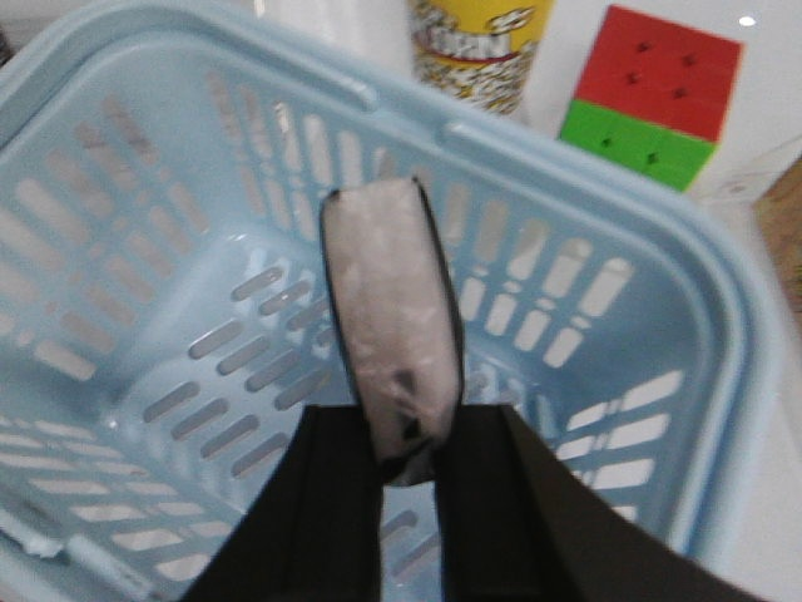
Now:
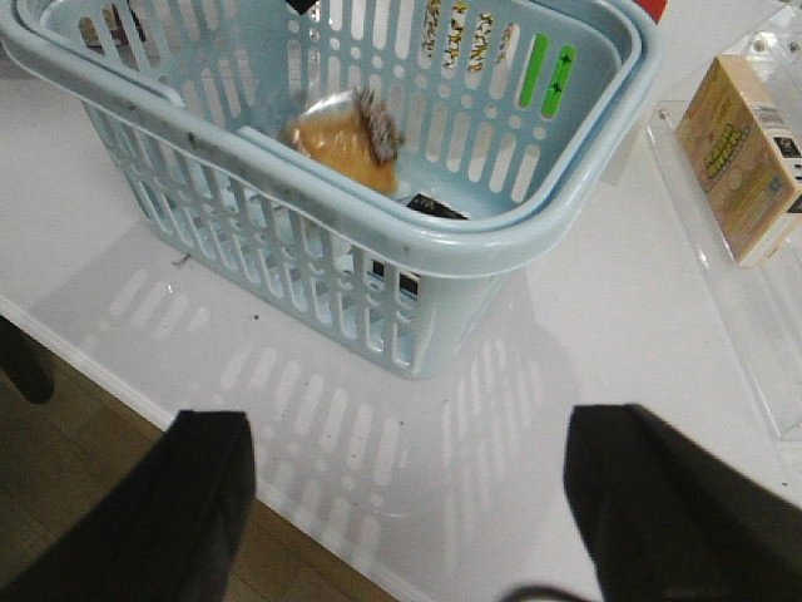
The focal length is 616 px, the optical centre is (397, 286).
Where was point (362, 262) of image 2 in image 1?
out of view
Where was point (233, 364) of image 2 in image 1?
out of view
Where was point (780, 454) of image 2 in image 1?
out of view
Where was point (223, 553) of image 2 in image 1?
on the gripper
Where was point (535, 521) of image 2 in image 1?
out of view
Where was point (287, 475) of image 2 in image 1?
out of view
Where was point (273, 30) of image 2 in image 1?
[215, 159]
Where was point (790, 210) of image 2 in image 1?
out of view
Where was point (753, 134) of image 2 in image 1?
out of view
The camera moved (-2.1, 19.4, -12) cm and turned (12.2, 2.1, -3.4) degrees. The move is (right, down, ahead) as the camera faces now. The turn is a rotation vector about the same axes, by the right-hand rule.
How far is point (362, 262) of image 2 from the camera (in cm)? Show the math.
In image 1: out of view, so can't triangulate
Estimated depth ≈ 30.5 cm
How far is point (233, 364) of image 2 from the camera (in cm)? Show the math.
In image 1: out of view, so can't triangulate
Estimated depth ≈ 40.6 cm
